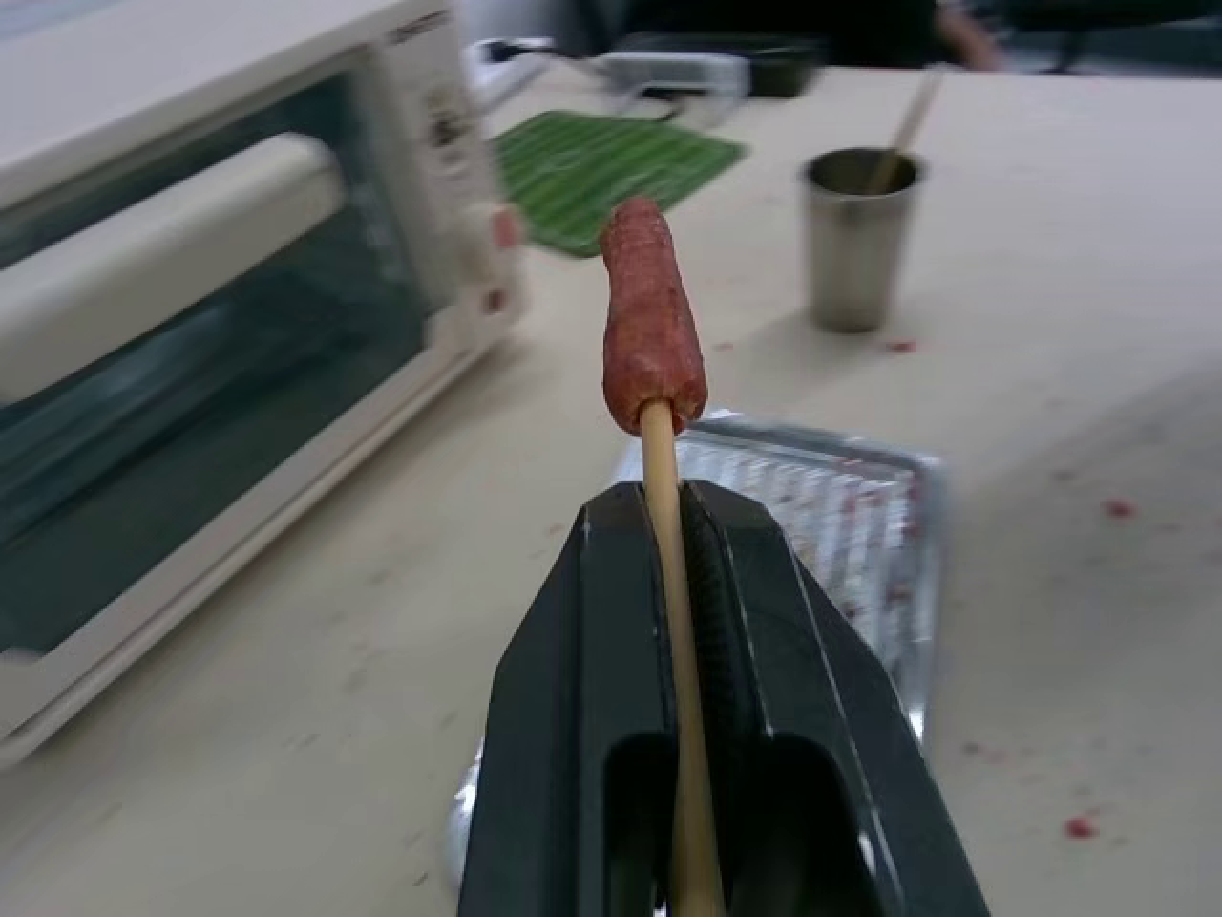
Looking at the metal cup, how wide is it? Answer in a sentence.
Answer:
To fit around the metal cup, the fingers should spread 51 mm.
What's the distance from my viewpoint to the wooden skewer at x=694, y=849? Answer in a sentence.
Answer:
The camera depth at the wooden skewer at x=694, y=849 is 66 mm.
Which of the two, the sausage or the metal cup, is further from the camera? Answer in a sentence.
Answer:
Between the sausage and the metal cup, the more distant from the lens is the metal cup.
Can you estimate how long the metal cup is? Answer in a sentence.
Answer:
The maximum extent of the metal cup is roughly 95 mm.
